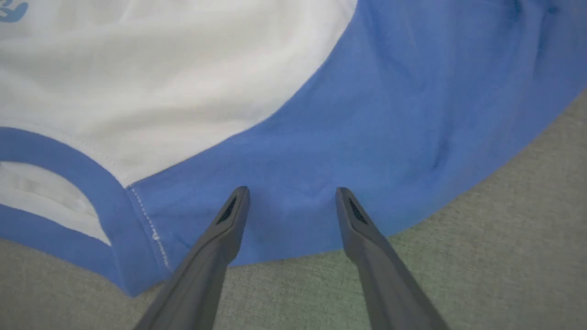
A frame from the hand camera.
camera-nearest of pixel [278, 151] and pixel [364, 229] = pixel [364, 229]
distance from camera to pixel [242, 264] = 112 millimetres
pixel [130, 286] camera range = 109 millimetres
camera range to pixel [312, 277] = 110 millimetres
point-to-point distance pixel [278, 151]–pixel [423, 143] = 73 millimetres
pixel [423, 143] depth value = 113 millimetres
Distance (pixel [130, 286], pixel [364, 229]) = 114 millimetres
